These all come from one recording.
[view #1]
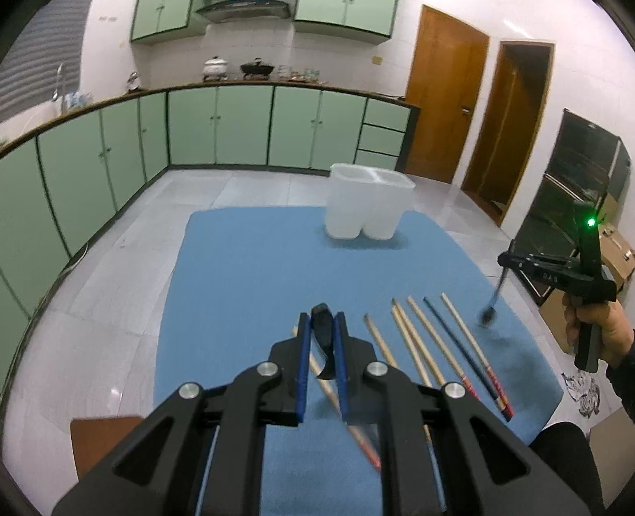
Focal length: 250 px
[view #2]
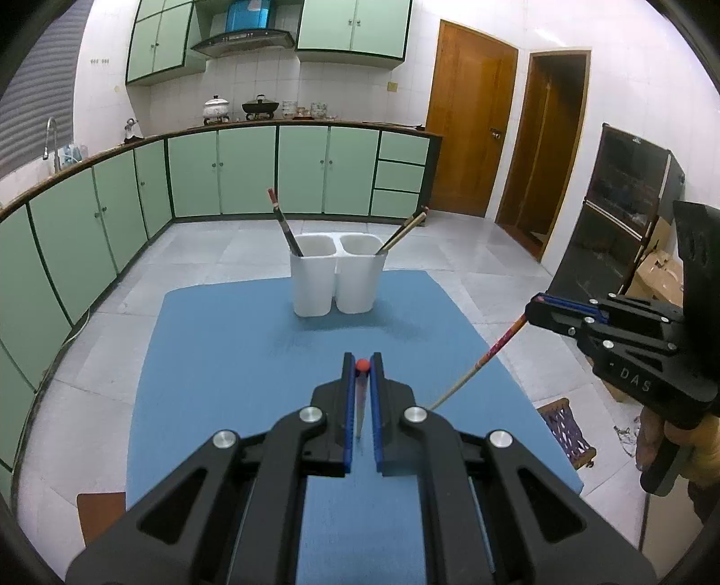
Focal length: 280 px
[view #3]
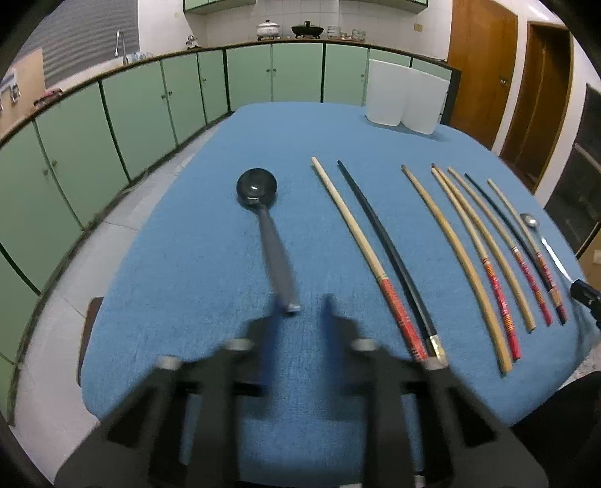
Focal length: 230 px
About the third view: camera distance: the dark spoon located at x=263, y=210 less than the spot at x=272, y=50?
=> Yes.
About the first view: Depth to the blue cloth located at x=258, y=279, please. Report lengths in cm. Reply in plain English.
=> It's about 36.2 centimeters away.
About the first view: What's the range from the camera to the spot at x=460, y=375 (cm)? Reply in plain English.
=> The depth is 26.5 centimeters.
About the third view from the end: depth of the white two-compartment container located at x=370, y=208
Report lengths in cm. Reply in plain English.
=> The white two-compartment container located at x=370, y=208 sits about 44.6 centimeters away.
